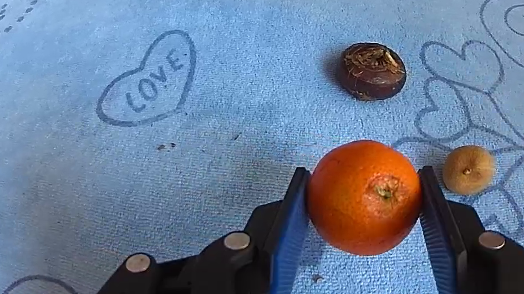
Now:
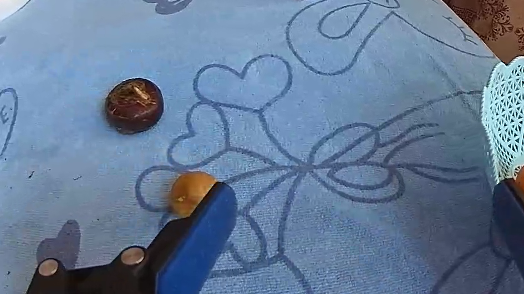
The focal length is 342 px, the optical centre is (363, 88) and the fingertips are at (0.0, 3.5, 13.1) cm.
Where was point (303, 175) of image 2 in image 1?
out of view
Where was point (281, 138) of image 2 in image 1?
[513, 121]
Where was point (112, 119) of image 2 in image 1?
[349, 83]
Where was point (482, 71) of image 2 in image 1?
out of view
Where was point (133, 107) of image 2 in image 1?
[382, 73]
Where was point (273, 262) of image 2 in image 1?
out of view
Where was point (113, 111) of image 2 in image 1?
[358, 74]
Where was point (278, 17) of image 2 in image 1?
[470, 5]
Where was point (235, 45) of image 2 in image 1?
[445, 26]
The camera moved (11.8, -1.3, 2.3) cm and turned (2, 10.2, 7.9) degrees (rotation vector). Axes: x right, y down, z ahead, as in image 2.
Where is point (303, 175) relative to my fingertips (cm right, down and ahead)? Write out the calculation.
Same point in image 1: out of view, so can't triangulate
Depth by eye ≈ 19.6 cm
Right of the camera ≈ -3.6 cm
Down from the camera ≈ 5.1 cm
Offset = (right, down, depth) − fingertips = (-3.6, 5.1, 19.6) − (0.0, 3.5, 13.1) = (-3.6, 1.6, 6.5) cm
Would the fingertips close on that exact spot? no
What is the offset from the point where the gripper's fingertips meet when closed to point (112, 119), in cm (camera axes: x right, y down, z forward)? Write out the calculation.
Same point in image 1: (349, 83)
Lens distortion: too large to triangulate
Depth by eye ≈ 17.1 cm
Right of the camera ≈ -15.8 cm
Down from the camera ≈ 1.9 cm
Offset = (right, down, depth) − fingertips = (-15.8, 1.9, 17.1) − (0.0, 3.5, 13.1) = (-15.8, -1.6, 4.0) cm
Would the fingertips close on that exact spot? no
